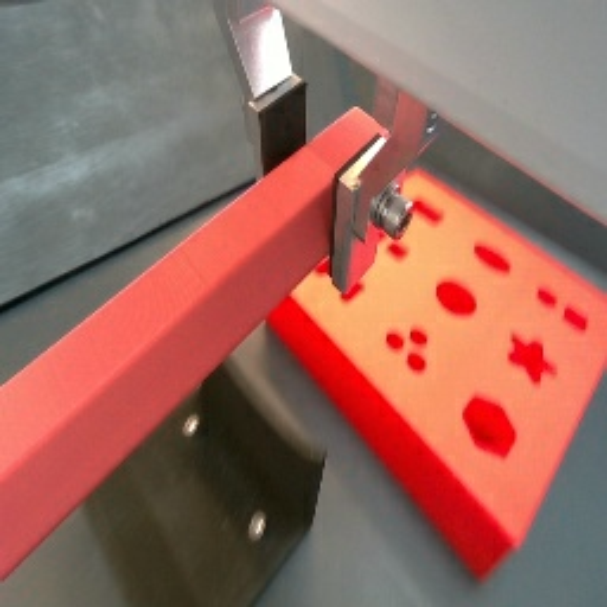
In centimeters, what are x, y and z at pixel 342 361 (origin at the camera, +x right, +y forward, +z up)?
(3.5, 28.0, -3.3)

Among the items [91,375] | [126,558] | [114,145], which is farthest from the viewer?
[114,145]

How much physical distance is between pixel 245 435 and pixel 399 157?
19.1 centimetres

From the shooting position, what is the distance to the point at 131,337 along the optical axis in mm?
105

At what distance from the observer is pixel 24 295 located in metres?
0.341

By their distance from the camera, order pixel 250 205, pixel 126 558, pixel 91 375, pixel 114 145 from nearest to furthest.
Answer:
pixel 91 375
pixel 250 205
pixel 126 558
pixel 114 145

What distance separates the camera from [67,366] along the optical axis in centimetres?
10.2

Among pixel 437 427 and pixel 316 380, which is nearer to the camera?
pixel 437 427

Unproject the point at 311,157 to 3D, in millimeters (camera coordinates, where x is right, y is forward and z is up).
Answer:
(6, 138, 41)

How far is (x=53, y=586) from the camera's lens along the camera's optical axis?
221 mm

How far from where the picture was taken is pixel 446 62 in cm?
6.7

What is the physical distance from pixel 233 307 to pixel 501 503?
0.195m

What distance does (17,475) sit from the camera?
0.303 feet

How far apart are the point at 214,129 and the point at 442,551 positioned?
41.1cm

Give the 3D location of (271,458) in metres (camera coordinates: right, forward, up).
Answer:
(-0.017, 0.244, -0.077)

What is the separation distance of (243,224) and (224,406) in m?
0.175

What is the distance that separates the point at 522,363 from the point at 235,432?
0.732ft

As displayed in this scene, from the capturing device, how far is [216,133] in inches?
18.16

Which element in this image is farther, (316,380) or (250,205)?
(316,380)

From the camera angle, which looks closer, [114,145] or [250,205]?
[250,205]

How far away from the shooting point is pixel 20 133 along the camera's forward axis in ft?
1.150

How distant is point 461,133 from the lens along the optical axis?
508 millimetres

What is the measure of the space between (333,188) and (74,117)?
0.360 m
